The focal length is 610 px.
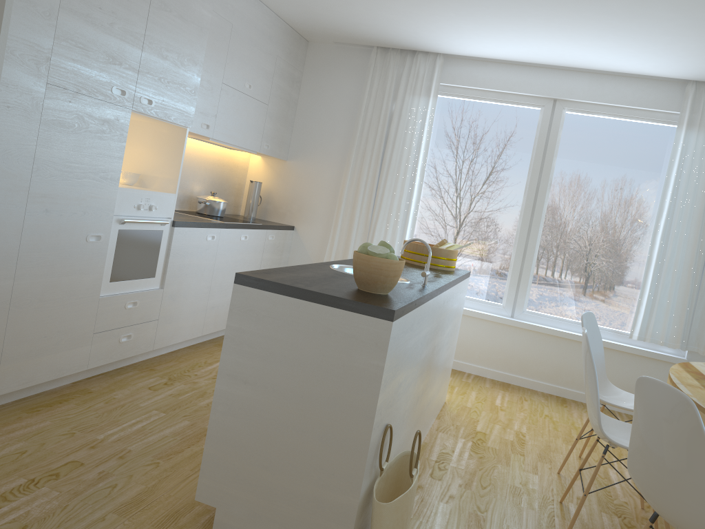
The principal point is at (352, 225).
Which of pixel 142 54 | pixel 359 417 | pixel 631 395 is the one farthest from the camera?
pixel 631 395

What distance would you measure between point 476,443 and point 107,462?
6.82ft

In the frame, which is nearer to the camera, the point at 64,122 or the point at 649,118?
the point at 64,122

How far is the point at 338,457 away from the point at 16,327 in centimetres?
173

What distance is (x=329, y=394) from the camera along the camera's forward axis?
6.85ft

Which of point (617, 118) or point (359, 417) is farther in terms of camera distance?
point (617, 118)

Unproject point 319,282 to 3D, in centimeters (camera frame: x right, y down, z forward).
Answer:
(-13, 22, 235)

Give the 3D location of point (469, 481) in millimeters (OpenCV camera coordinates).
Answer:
(592, 1290, 3075)

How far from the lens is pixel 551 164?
521 cm

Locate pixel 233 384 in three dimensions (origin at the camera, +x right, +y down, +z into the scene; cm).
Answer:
(-43, 57, 219)

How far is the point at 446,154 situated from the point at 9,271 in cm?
375

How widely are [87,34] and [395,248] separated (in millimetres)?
3207

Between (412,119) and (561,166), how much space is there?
1.35 meters

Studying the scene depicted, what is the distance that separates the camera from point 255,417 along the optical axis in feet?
7.10

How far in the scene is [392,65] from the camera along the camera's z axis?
5507 millimetres

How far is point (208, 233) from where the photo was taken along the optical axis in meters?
4.33

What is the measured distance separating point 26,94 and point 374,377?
76.2 inches

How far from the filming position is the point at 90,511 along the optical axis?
221 centimetres

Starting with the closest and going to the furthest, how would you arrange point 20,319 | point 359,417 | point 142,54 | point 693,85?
point 359,417, point 20,319, point 142,54, point 693,85

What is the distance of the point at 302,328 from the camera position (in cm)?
212

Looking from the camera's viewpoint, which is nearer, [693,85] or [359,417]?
[359,417]

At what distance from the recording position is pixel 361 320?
206cm

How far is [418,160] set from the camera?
5406mm
